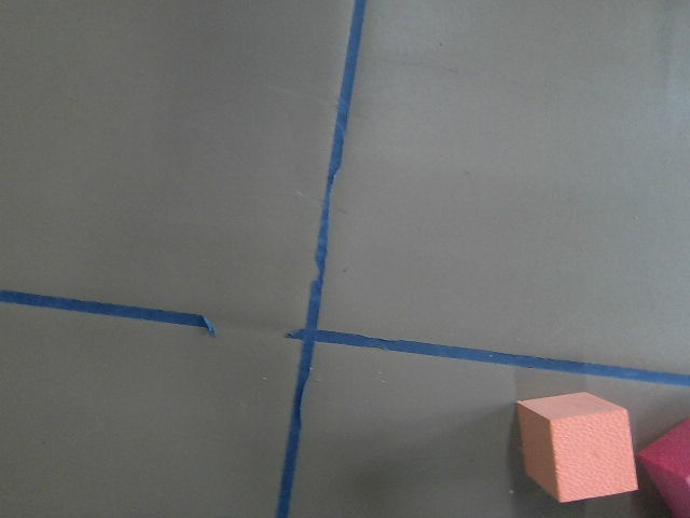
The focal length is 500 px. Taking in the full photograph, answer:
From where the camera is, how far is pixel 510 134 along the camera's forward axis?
43.2 centimetres

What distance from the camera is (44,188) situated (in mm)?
412

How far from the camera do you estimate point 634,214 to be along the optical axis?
434mm

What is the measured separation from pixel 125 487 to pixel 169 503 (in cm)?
3.8

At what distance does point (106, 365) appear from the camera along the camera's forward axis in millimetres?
407

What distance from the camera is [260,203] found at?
419 millimetres

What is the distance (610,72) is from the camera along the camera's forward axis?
0.44 m

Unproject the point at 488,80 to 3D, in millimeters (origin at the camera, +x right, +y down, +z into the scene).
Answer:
(124, -154, 434)

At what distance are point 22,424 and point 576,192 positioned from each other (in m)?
0.50

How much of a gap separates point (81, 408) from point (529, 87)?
464 millimetres

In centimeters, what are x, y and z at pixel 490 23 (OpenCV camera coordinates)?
(12.6, -20.5, 43.6)

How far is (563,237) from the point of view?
43.0 cm

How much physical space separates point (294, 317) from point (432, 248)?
0.428ft

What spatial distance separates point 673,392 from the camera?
428mm

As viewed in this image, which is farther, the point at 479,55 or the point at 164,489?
the point at 479,55

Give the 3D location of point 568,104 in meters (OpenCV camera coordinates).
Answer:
(0.195, -0.134, 0.436)

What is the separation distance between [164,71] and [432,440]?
1.258ft

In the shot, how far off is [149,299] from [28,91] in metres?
0.20

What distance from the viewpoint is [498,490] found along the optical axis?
1.364 feet
